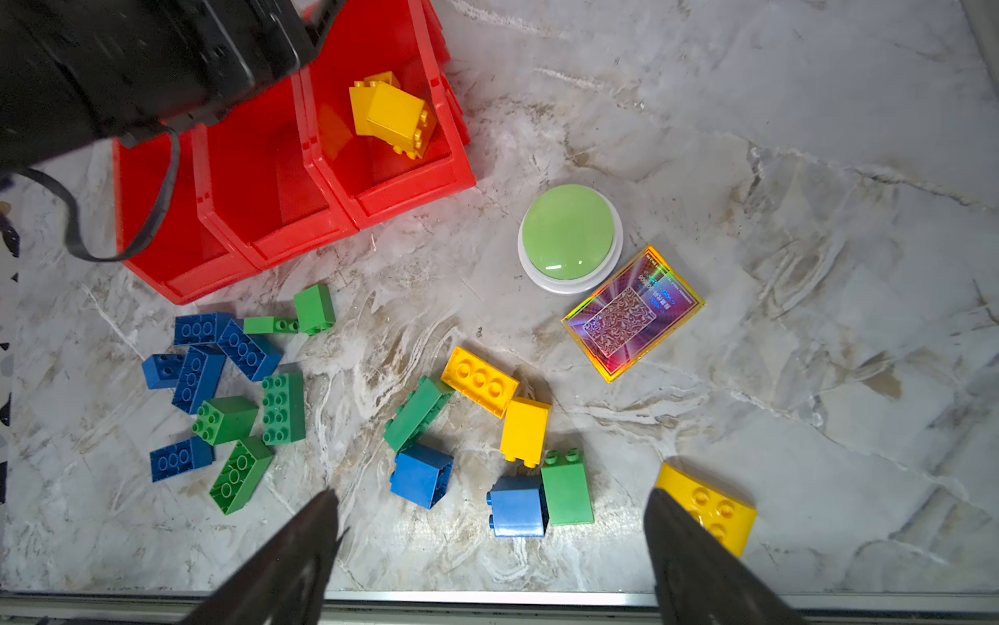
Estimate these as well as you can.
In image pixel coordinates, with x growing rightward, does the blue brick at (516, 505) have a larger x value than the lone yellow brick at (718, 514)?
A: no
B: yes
A
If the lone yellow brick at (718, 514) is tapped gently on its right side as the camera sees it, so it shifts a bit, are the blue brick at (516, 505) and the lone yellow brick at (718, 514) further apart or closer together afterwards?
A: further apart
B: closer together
B
